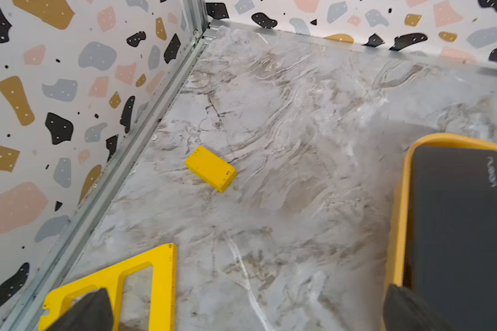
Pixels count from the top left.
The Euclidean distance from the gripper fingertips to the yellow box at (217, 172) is twenty-five centimetres.
